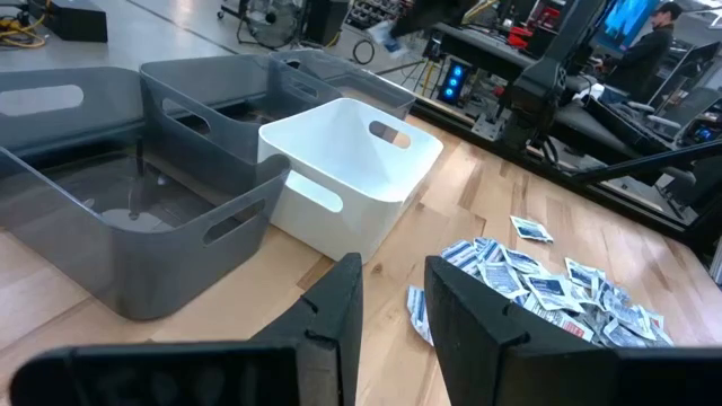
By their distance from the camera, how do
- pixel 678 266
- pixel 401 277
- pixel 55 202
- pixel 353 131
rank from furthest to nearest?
pixel 678 266 > pixel 353 131 > pixel 401 277 > pixel 55 202

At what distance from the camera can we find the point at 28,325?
0.743 feet

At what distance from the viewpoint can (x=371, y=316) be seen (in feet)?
1.013

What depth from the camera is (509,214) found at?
54.7cm

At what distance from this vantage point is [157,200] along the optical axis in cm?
34.7

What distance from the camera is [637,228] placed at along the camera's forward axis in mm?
682

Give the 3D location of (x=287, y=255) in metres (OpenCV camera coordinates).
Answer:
(-0.070, 0.048, 0.331)

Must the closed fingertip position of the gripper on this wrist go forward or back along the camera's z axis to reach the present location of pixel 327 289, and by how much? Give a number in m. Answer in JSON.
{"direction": "back", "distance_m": 0.029}

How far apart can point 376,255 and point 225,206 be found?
17.9 cm

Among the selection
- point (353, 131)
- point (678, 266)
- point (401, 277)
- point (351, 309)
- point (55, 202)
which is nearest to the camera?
point (351, 309)

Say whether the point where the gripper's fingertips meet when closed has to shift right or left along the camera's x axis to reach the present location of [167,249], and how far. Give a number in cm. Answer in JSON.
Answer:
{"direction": "left", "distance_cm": 12.7}

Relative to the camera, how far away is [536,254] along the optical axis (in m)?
0.481

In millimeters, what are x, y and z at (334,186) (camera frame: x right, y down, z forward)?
(-24, -13, 292)

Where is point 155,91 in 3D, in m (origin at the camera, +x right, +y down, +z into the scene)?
(-0.205, -0.109, 0.355)

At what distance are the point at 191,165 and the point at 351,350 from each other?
1.137 feet

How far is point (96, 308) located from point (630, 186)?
37.23 inches

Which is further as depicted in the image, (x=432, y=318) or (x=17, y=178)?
(x=17, y=178)

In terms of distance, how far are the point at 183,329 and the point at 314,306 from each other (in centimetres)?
22.3

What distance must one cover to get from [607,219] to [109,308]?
0.754 metres

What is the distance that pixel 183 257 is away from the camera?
0.757 ft

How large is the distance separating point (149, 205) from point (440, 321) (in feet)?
1.092

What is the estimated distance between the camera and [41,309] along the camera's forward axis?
0.235 m

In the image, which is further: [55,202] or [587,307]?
[587,307]

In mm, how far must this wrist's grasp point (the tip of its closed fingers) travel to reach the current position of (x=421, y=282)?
263

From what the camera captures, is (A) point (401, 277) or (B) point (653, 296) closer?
(A) point (401, 277)

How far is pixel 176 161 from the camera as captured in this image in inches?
14.97

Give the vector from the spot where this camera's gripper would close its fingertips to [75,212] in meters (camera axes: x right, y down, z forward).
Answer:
(-0.178, -0.013, 0.100)
